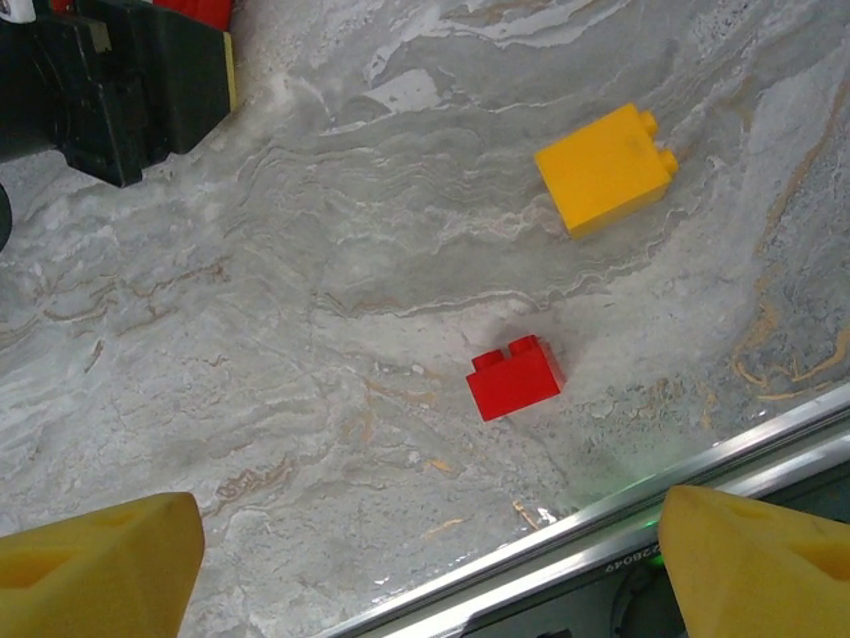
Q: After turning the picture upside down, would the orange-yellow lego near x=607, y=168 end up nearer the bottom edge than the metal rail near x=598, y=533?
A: yes
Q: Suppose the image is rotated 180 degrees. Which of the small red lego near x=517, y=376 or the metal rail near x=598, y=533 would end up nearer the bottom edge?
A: the small red lego
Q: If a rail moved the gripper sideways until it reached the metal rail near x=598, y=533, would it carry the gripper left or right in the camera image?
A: right
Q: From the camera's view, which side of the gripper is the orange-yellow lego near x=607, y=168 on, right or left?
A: right
